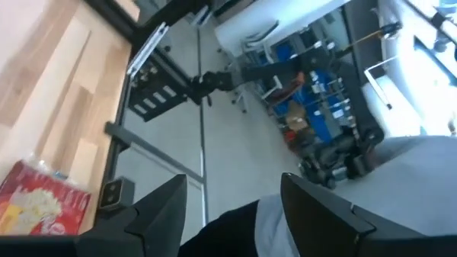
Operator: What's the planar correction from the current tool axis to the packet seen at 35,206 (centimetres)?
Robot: left: 22.9; down: 12.1
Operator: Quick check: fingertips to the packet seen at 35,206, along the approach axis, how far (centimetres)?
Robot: 15.4
